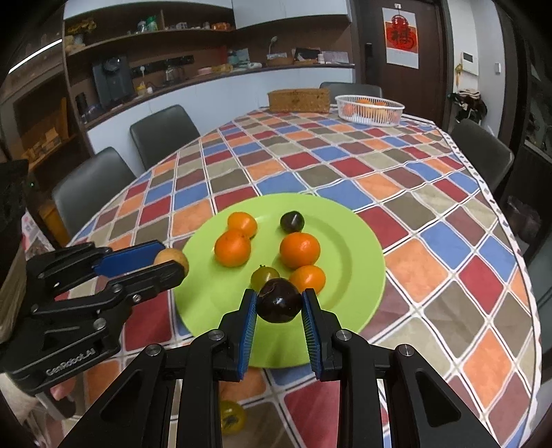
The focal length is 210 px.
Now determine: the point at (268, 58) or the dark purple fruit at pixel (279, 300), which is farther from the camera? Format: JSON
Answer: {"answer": "point at (268, 58)"}
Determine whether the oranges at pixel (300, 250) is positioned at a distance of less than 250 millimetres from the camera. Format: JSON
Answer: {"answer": true}
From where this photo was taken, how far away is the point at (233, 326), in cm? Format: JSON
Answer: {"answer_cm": 8.3}
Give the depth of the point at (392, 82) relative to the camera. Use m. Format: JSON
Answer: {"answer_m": 1.457}
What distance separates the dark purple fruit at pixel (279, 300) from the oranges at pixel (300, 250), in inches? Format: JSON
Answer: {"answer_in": 3.5}
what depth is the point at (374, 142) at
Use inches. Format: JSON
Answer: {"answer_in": 18.2}
